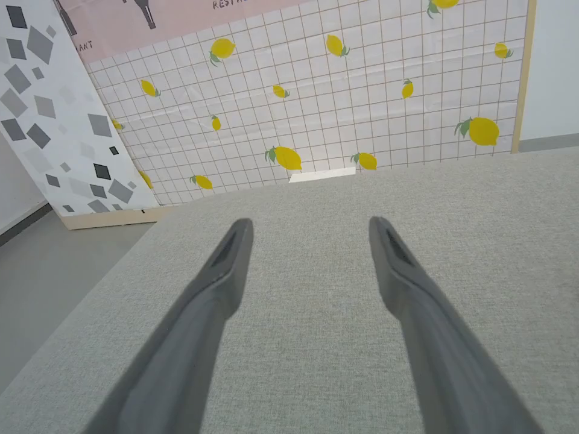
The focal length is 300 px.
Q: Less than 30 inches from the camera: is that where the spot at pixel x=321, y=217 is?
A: Yes
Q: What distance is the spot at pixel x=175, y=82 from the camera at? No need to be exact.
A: About 36 inches
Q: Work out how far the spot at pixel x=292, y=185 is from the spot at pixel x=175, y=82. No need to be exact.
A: About 27 inches
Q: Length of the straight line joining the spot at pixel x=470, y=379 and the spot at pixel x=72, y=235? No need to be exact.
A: About 69 inches
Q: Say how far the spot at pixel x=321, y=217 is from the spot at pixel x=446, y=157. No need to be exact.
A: About 28 inches
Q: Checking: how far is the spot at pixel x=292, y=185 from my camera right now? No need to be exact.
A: About 18 inches
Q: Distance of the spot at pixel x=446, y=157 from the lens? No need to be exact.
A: About 35 inches
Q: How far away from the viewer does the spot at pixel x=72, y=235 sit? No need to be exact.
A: About 57 inches
